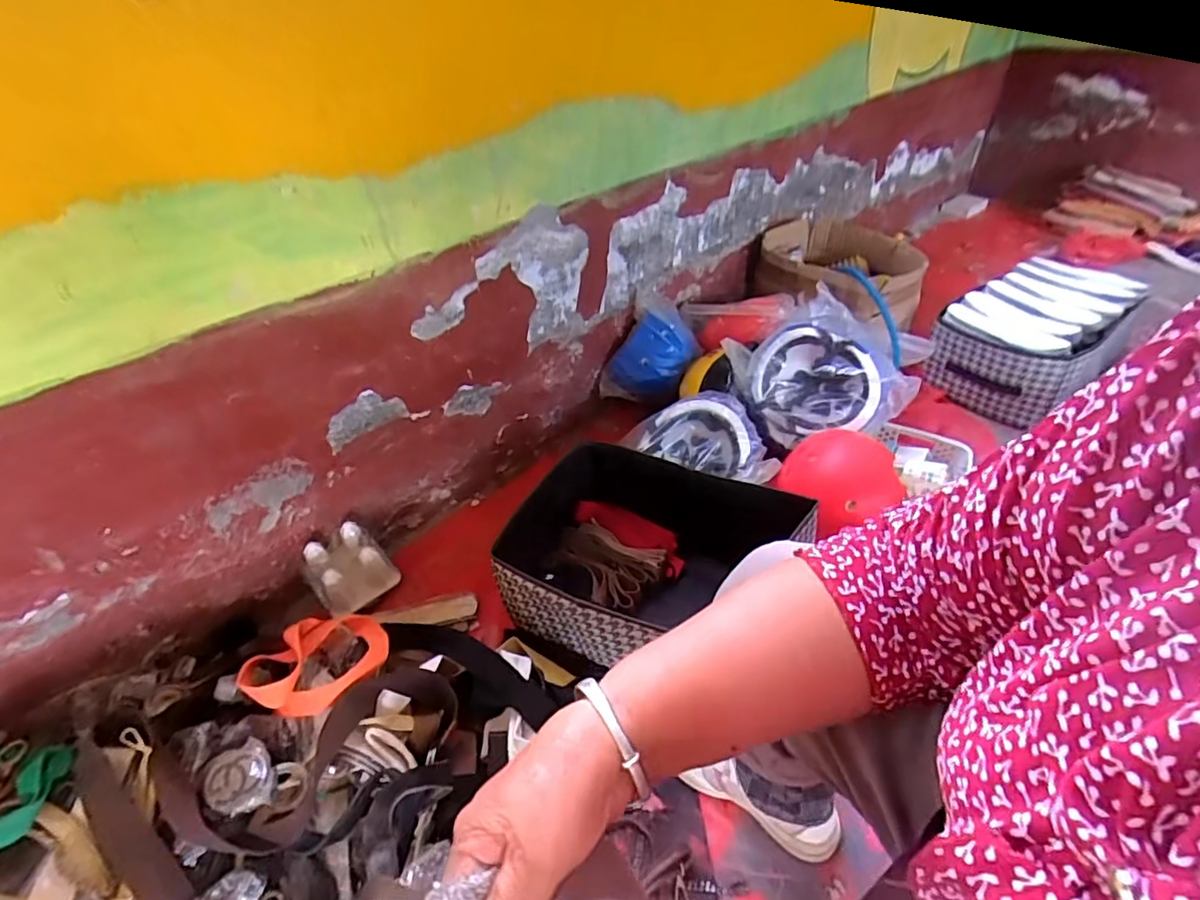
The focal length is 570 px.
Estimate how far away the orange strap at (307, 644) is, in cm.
72.0
